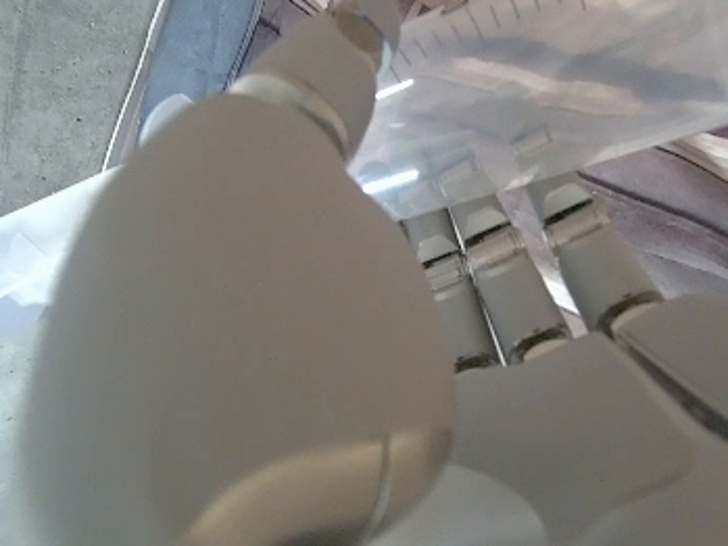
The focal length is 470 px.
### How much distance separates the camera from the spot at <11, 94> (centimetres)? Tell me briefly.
In this image, the depth of the spot at <11, 94> is roughly 79.8 cm.

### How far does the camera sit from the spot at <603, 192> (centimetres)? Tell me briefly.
The depth of the spot at <603, 192> is 43.5 cm.

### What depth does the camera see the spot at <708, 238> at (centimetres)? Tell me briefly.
Seen from the camera, the spot at <708, 238> lies at a depth of 39.5 cm.

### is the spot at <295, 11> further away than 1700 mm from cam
Nope.

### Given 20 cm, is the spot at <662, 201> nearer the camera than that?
Nope.

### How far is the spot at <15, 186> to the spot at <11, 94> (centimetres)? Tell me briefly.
The real-world distance between the spot at <15, 186> and the spot at <11, 94> is approximately 13.6 cm.

